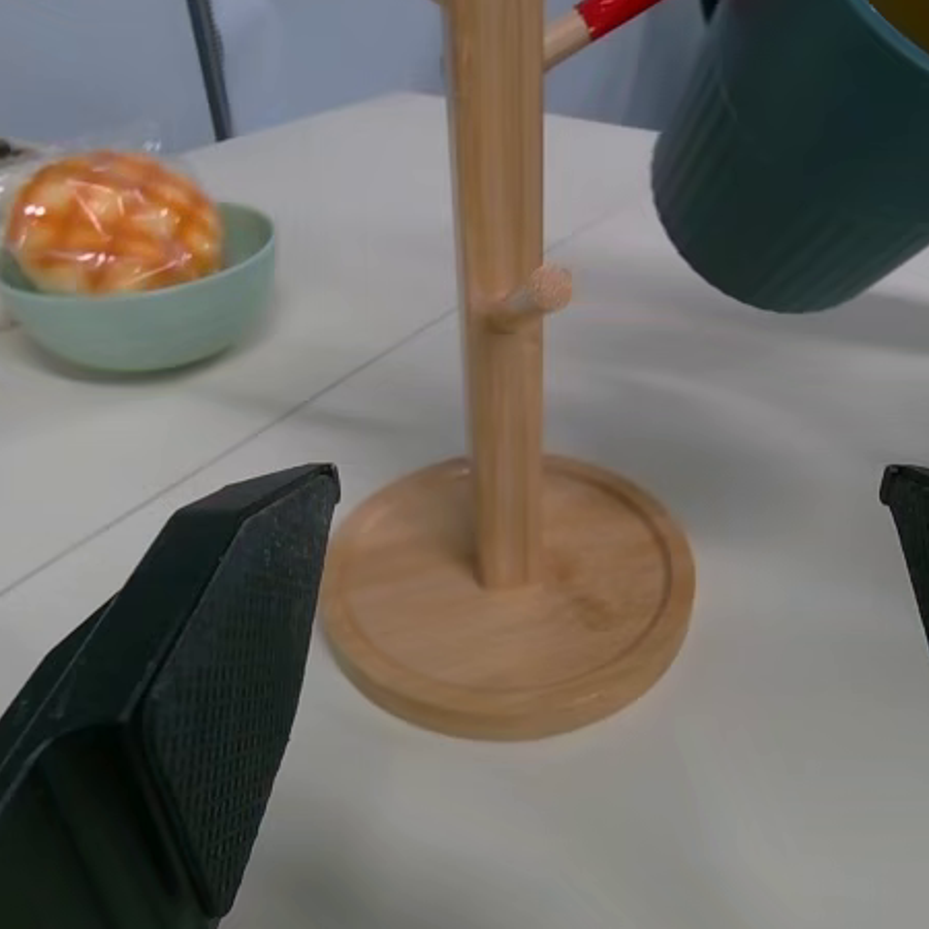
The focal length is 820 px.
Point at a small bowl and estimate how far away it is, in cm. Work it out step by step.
Position in the image: (137, 310)
Edges: (20, 326), (274, 269)
Size in the image = sqrt((274 - 20)^2 + (326 - 269)^2) = 260 px
Actual size: about 11.9 cm
Distance from the camera = focal length * actual size / size in the image = 820 * 11.9 / 260 = 37.5 cm
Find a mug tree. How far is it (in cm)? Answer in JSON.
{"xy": [500, 271], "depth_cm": 21.2}
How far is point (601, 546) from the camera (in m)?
0.29
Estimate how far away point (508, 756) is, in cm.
23.3
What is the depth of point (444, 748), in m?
0.24
